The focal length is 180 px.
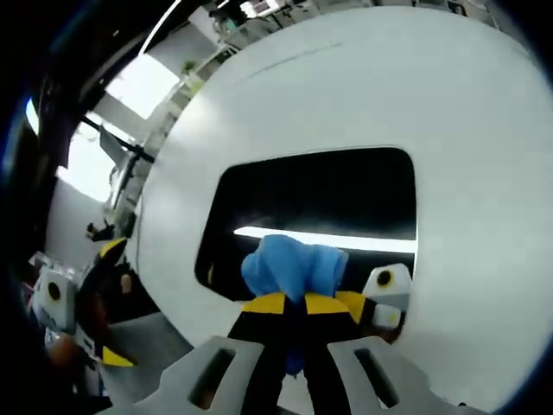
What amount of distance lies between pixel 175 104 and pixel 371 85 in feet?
15.84

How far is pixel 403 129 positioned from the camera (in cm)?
13.8

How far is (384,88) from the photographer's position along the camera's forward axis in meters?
0.16

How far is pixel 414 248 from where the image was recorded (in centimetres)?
10.2

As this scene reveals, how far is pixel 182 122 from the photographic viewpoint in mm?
571

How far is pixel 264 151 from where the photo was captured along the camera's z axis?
22.0 cm

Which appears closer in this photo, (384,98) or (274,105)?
(384,98)

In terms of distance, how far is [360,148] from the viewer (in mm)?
149

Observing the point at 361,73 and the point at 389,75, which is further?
the point at 361,73

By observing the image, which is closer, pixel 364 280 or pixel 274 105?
pixel 364 280

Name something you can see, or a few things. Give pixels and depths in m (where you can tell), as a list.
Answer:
- cloth (293,267): 0.108 m
- mirror (320,202)

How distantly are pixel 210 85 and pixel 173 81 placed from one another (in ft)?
16.08

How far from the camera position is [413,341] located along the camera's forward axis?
0.08 metres

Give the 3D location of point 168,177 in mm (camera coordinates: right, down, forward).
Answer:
(-318, -91, 402)

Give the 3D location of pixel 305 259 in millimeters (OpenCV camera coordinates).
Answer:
(11, 30, 113)

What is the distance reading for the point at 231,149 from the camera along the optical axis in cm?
26.7

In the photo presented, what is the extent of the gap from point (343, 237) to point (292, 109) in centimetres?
19.2

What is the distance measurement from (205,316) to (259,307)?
0.15m
